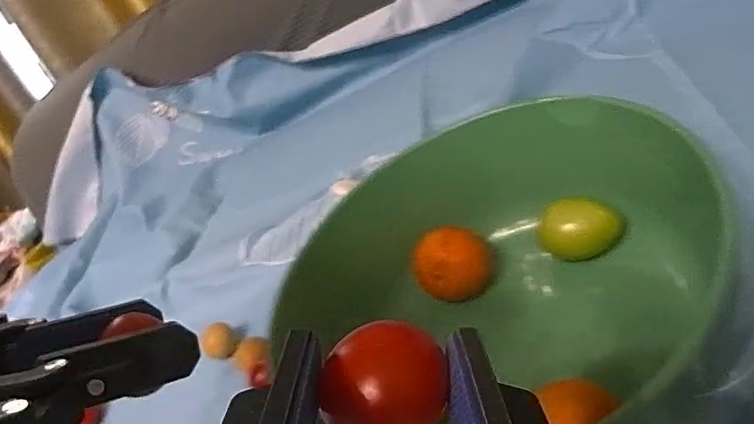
To tow the green fruit at pixel (576, 228) farther from the bright orange at pixel (453, 264), which way should the robot drag it, left or right? right
Were the wrist camera rolled upside down about its lens axis, would the red tomato at pixel (383, 390) show up to the right or left of the green fruit at pixel (576, 228)? right
Suppose a radar at the camera lens pinged once. Would the echo off the bright orange at pixel (453, 264) arrive before the echo off the red tomato at pixel (383, 390)? no
To bring the camera into contact with one of the red tomato at pixel (383, 390) or the green fruit at pixel (576, 228), which needs less travel? the red tomato
